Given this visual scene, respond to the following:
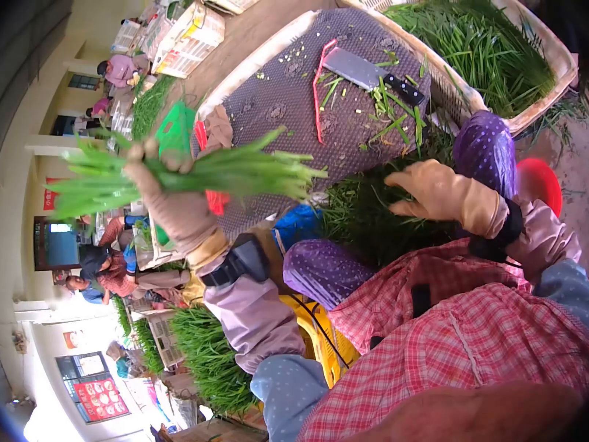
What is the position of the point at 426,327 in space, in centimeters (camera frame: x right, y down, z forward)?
(13.6, 11.1, 18.7)

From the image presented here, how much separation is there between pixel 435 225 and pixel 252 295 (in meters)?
0.462

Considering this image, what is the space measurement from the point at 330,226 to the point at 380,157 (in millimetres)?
456

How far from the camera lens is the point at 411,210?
311mm

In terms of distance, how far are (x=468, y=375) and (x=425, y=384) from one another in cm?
3.8

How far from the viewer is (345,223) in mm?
742

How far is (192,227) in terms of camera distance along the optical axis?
25.3 cm

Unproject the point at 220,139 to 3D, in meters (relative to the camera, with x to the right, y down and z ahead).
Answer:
(-0.222, -0.243, 0.626)

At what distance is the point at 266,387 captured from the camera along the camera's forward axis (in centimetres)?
22.6

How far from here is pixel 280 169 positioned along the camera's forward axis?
0.312 metres

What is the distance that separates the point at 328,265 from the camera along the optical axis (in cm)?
47.0

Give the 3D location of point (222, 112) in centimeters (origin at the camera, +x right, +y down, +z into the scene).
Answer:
(-23.8, -35.7, 66.2)

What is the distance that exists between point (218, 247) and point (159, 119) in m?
2.389

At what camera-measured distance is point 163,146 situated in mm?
1152

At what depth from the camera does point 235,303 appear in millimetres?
283

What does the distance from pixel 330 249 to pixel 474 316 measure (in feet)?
1.161

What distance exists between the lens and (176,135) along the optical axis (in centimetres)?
116.5

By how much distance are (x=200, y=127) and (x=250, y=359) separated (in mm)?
736
